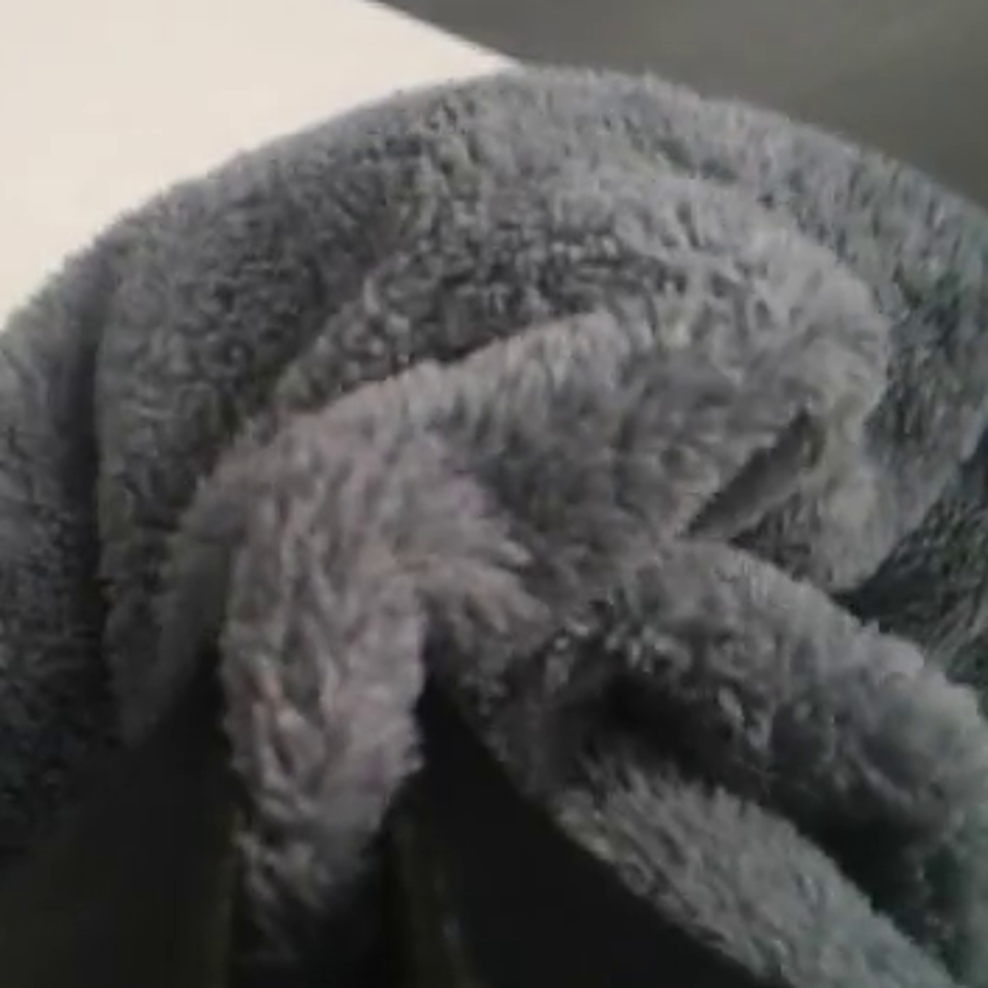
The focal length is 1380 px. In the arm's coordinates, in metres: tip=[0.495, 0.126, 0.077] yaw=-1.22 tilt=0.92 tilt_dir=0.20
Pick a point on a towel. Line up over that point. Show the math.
Towel: at (524, 393)
Where the gripper would land: (313, 823)
Gap right in the image ≈ 0.012 m
Gap up in the image ≈ 0.030 m
Image right, in the arm's axes = (cos(yaw), sin(yaw)) = (cos(-1.22), sin(-1.22)) = (0.344, -0.939)
Image up, in the arm's axes = (-sin(yaw), cos(yaw)) = (0.939, 0.344)
Move = gap right · image right + gap up · image up = 0.012 · (0.344, -0.939) + 0.030 · (0.939, 0.344) = (0.032, -0.001) m
Target = tip + move = (0.495, 0.126) + (0.032, -0.001) = (0.527, 0.125) m
Distance to move = √(0.032² + (-0.001)²) = 0.032 m
Lined up before the move (within 0.02 m)? 0.032 ≥ 0.02, so no
